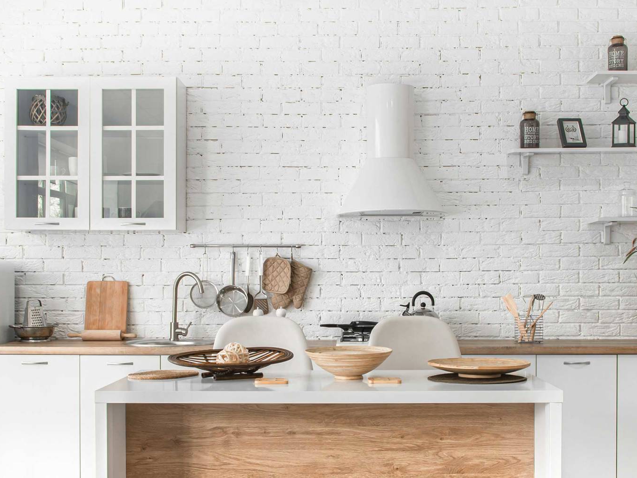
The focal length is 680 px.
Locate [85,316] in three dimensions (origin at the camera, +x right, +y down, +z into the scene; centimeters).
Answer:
(-133, 44, 390)

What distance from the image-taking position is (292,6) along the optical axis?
3.93 m

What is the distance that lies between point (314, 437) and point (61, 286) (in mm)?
2337

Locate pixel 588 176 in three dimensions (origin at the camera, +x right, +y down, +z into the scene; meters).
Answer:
(1.55, -0.36, 3.85)

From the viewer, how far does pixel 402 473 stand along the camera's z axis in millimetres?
2162

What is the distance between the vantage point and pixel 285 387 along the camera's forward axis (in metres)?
2.05

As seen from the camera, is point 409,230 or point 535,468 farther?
point 409,230

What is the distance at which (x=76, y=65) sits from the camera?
396 cm

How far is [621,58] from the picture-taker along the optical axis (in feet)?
12.1

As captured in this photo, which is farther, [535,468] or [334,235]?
[334,235]

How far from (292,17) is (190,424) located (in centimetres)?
257

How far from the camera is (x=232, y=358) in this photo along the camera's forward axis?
2.25 meters

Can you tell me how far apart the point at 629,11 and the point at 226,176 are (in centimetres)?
251

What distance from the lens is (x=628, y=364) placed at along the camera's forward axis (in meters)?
3.32

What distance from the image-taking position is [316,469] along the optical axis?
7.12ft

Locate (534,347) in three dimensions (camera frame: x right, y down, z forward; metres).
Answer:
(1.07, 0.54, 3.35)

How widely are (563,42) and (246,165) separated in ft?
6.42

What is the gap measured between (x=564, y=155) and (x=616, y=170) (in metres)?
0.31

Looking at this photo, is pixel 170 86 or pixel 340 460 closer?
pixel 340 460

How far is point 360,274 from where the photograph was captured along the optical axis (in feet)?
12.7

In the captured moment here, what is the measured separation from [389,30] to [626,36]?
1.37 m
